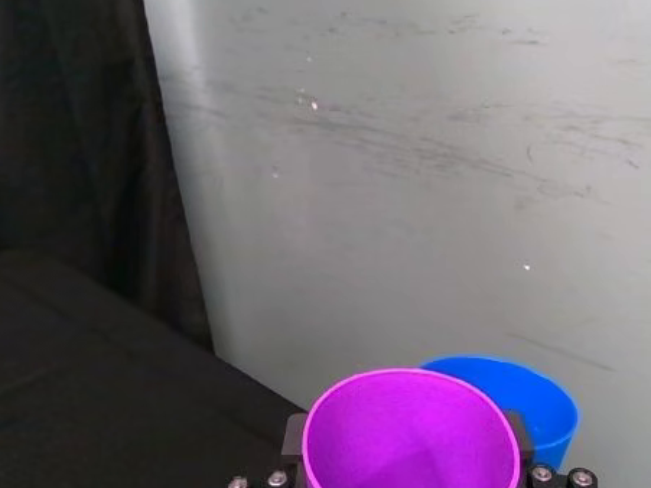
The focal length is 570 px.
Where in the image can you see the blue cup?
(544,409)

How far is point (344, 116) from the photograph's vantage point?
2.407ft

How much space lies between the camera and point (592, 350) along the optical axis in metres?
0.59

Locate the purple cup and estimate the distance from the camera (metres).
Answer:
(407, 471), 0.167 metres

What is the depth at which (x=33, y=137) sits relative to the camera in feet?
2.54

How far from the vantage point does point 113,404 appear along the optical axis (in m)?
0.49

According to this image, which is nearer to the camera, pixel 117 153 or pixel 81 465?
pixel 81 465

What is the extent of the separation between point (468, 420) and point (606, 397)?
0.53 meters

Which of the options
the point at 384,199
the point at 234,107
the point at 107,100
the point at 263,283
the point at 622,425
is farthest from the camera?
the point at 263,283

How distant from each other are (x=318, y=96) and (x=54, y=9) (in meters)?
0.36

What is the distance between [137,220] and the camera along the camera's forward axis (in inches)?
35.12

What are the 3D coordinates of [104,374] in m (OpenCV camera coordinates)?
(-0.199, 0.119, 0.527)

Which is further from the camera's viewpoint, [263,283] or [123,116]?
[263,283]

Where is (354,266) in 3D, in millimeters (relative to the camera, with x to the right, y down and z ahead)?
(42, 32, 808)

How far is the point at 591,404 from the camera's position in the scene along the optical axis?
0.62 m

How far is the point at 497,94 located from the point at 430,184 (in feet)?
0.44

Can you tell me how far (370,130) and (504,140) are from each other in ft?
0.60

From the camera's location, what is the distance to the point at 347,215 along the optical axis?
786 millimetres

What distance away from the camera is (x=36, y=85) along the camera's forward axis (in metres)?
0.76
